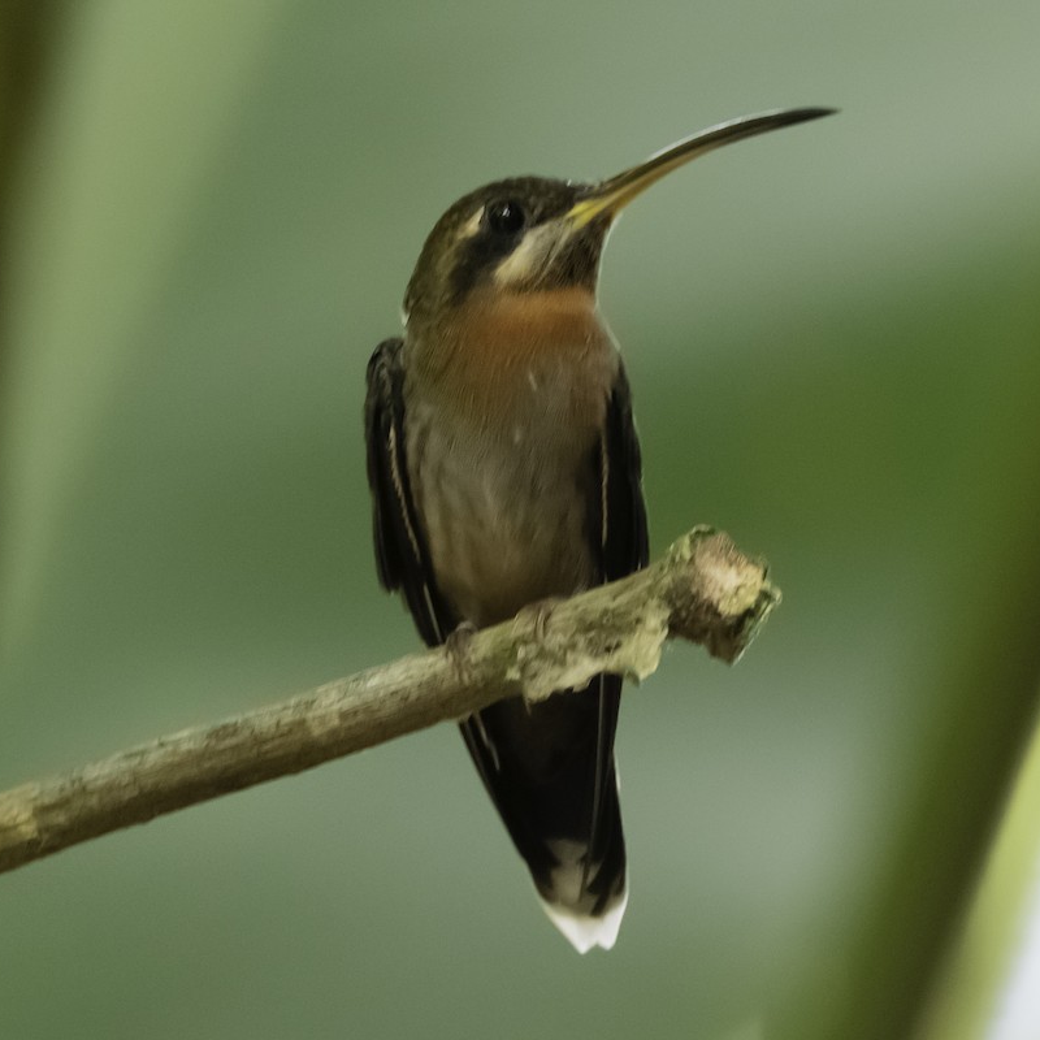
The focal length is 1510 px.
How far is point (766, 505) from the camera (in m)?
0.17
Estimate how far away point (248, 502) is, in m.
0.18
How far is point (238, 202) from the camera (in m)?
0.18
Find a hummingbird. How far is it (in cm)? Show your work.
Pixel: (521, 489)
Endpoints: (521, 177), (577, 950)
Size in pixels = √((577 − 521)² + (950 − 177)²) = 775 px
Real size ≈ 8.7 cm
Distance = focal length × real size / size in pixels = 1510 × 8.7 / 775 = 17.0 cm
